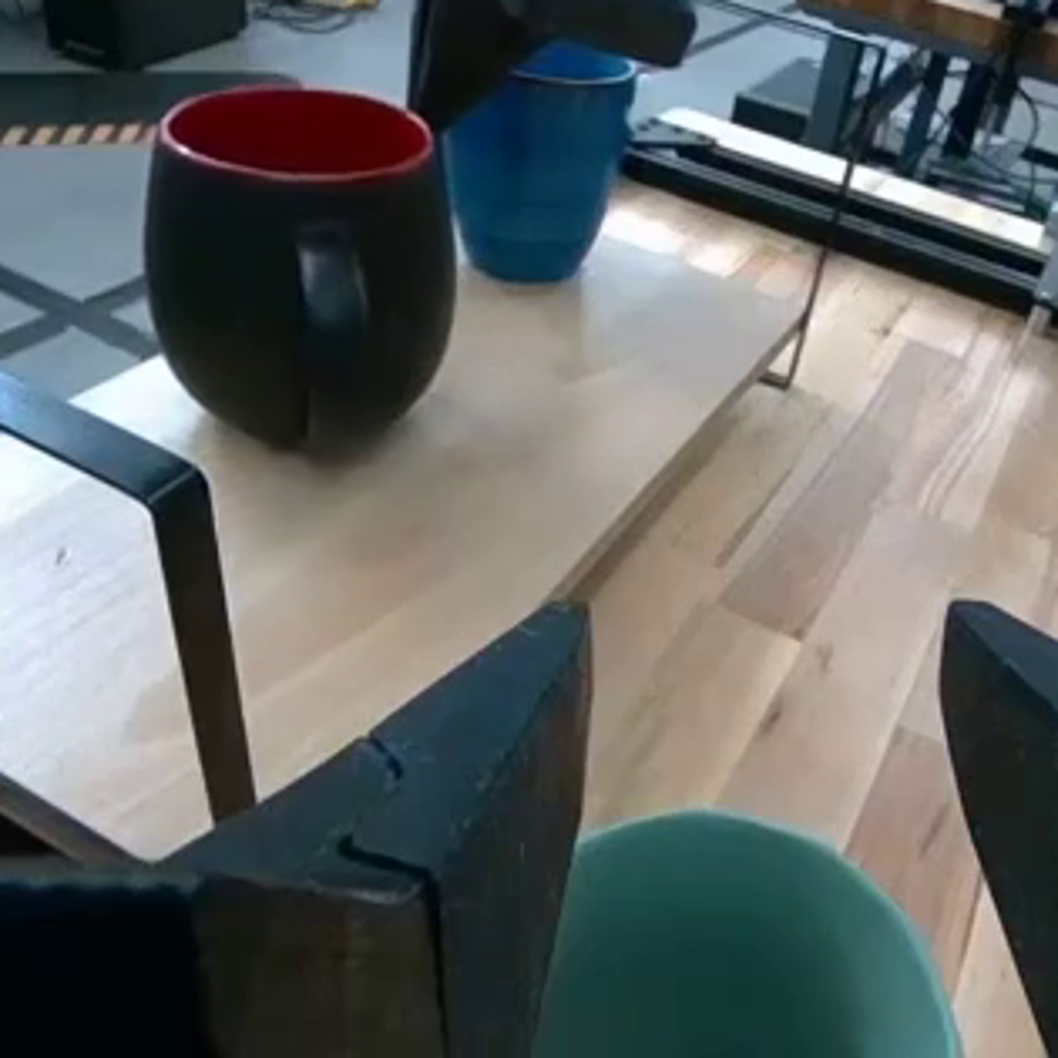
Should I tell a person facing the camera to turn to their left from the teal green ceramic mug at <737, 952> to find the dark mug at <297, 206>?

No

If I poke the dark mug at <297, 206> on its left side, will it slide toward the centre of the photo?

Yes

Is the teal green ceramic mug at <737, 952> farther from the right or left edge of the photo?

Left

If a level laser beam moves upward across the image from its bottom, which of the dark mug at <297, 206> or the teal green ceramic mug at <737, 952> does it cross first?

The teal green ceramic mug

